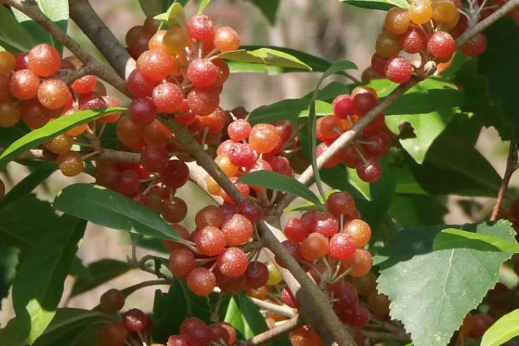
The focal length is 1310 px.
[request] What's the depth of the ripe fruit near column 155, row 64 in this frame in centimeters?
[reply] Estimated at 27.0 cm.
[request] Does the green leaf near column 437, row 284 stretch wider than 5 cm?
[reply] no
